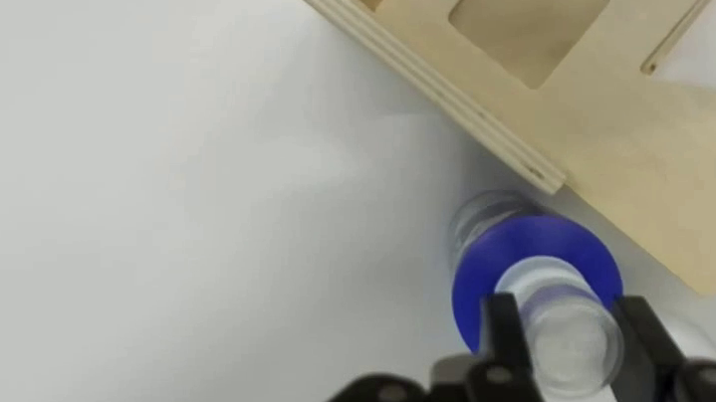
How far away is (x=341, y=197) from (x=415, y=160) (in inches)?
1.66

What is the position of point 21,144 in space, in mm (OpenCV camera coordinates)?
(-175, -28, 407)

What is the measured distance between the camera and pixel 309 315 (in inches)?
14.90

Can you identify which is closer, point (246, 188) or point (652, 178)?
point (652, 178)

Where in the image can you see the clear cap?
(578, 352)

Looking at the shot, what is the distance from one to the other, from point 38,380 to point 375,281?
0.196 metres

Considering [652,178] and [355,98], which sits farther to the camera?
[355,98]

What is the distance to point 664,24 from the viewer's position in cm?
21.4

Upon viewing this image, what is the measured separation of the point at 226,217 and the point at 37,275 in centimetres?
11.1

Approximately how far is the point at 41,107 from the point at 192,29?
0.092m

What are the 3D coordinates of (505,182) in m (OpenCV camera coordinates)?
(0.073, -0.009, 0.355)

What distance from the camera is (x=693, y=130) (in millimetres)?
214

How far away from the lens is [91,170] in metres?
0.400

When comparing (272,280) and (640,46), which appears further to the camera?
(272,280)

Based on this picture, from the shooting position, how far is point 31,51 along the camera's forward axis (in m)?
0.403

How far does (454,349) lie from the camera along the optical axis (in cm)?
36.3

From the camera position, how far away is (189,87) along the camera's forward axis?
0.387 m

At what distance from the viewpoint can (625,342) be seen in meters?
0.148
